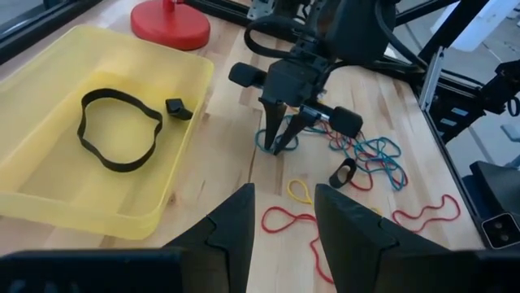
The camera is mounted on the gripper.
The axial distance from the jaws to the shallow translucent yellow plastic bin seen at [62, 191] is 14.0 cm.
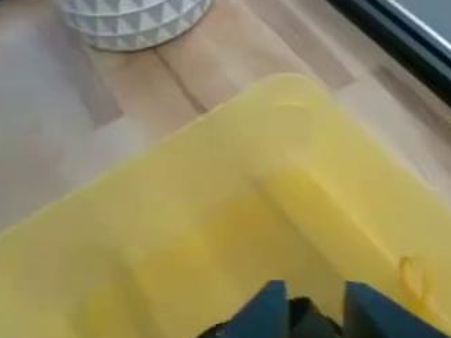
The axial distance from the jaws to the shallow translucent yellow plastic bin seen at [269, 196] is 17.3 cm.
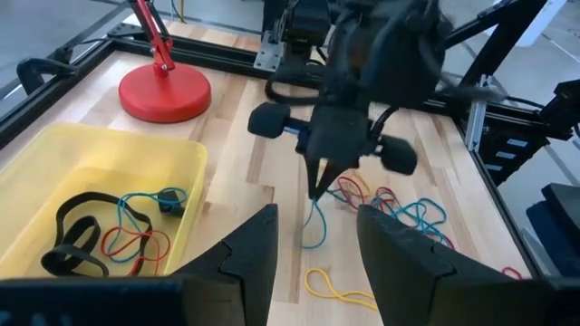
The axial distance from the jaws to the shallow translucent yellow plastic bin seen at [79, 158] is 26.1 cm.
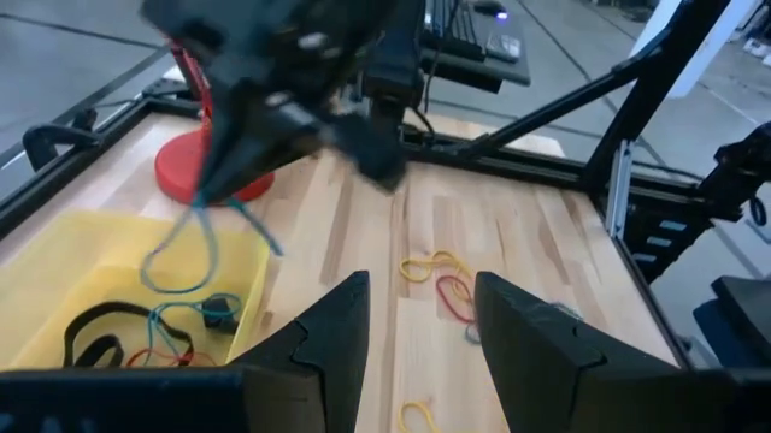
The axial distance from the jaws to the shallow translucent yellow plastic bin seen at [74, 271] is 22.7 cm.
